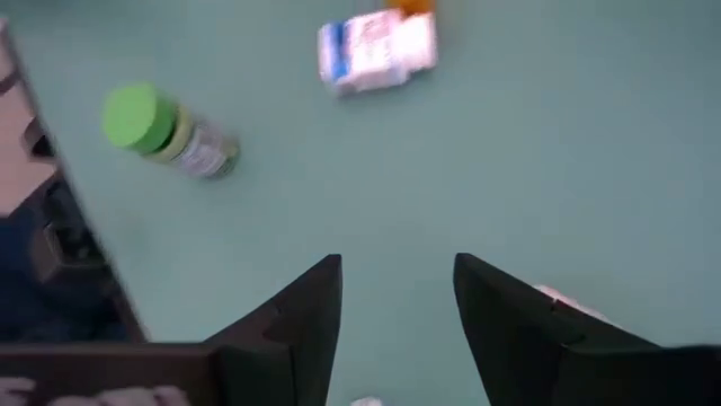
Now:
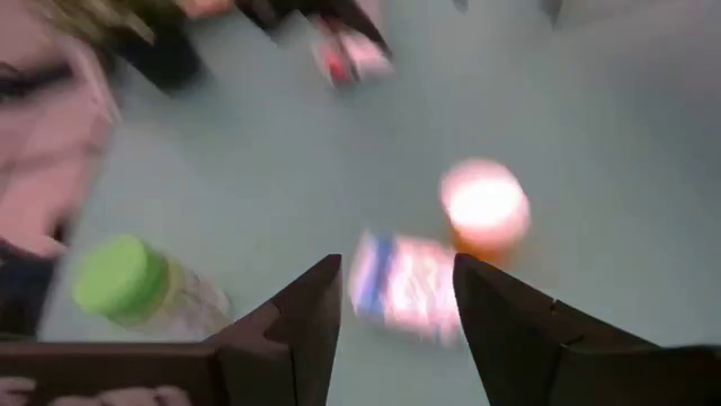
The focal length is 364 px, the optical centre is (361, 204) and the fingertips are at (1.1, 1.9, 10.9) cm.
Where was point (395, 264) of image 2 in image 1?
[348, 32]
